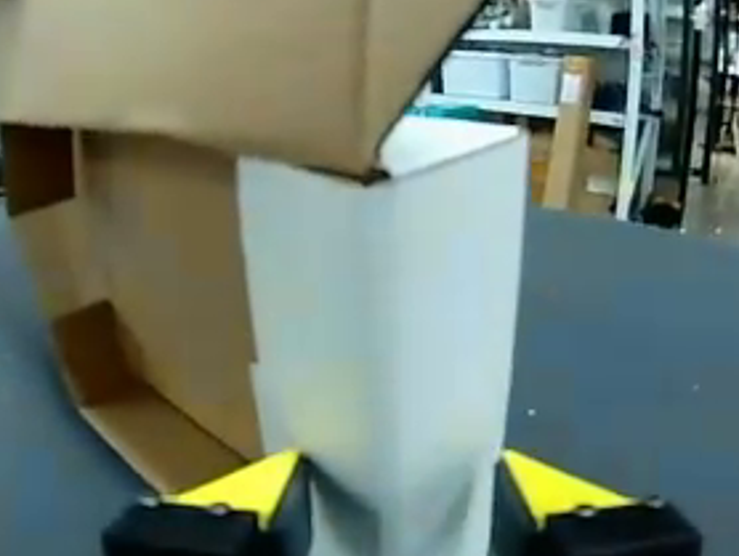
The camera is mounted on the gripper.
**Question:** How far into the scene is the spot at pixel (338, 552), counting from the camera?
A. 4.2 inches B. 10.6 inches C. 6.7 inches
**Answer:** A

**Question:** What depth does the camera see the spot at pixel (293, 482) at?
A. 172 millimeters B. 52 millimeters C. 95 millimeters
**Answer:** C

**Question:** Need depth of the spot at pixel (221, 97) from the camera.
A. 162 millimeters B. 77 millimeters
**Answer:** B

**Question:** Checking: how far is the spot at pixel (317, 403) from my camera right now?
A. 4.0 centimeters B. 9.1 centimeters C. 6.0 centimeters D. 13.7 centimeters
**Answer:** B

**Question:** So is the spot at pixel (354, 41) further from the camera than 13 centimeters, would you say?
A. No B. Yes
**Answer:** A

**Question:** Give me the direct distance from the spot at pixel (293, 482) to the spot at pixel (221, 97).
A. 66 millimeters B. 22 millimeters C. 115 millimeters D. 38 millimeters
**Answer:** A

